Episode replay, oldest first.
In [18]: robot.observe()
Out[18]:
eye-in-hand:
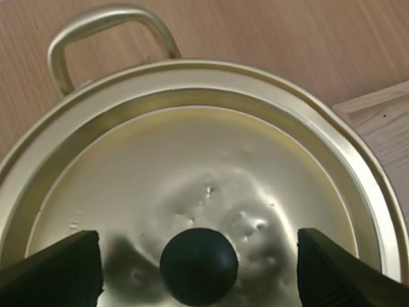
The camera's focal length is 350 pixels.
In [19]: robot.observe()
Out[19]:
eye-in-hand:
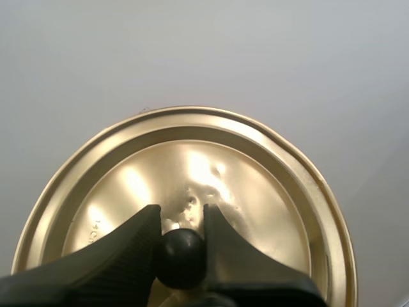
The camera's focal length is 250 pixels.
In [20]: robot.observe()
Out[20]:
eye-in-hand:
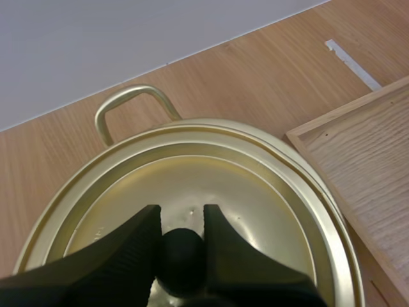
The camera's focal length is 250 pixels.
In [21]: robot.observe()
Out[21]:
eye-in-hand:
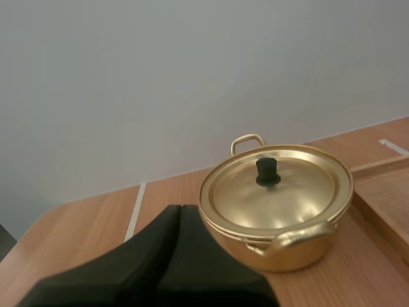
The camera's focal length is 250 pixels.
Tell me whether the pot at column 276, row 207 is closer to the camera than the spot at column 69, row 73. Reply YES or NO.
YES.

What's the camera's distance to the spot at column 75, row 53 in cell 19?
Around 0.314 m.

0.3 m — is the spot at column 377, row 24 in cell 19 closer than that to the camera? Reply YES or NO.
NO.

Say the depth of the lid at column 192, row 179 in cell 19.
Around 0.149 m.

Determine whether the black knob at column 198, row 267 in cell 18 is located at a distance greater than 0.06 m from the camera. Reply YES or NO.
YES.

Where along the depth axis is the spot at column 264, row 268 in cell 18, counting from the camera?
Around 0.130 m.

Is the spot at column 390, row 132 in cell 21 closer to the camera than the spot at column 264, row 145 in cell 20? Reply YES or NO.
NO.

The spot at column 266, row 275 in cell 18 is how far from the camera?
Around 0.129 m.

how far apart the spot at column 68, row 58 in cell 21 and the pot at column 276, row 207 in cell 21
Around 0.376 m.

